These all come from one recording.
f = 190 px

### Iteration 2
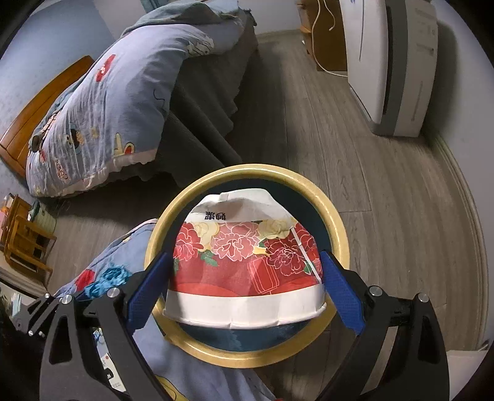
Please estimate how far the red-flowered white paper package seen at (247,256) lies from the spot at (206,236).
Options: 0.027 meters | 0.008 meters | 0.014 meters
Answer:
0.027 meters
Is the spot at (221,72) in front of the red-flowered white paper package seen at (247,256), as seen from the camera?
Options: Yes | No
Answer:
No
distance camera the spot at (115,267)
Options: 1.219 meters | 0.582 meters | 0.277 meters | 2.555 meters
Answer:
0.277 meters

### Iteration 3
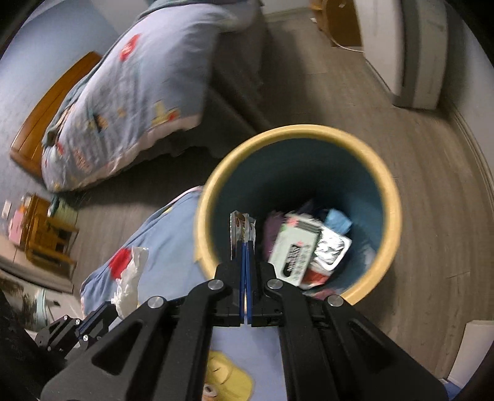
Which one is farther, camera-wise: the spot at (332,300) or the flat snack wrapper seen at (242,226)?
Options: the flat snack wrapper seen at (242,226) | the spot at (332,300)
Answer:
the flat snack wrapper seen at (242,226)
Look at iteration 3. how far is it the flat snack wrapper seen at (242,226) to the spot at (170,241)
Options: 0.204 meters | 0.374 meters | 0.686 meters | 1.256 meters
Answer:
0.204 meters
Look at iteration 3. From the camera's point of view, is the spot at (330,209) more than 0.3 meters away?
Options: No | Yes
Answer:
Yes
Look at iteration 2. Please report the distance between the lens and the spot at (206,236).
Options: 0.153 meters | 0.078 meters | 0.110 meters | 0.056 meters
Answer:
0.110 meters
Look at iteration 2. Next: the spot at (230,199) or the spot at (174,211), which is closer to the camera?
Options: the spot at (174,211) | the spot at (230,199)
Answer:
the spot at (230,199)
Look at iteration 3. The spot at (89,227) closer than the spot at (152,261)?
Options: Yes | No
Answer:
No
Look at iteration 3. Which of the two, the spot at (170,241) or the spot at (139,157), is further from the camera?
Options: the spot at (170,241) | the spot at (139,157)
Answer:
the spot at (139,157)
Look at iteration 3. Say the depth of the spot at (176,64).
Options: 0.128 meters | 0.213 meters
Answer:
0.213 meters
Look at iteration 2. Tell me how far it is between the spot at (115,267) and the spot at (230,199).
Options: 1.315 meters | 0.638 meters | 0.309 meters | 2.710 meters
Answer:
0.309 meters
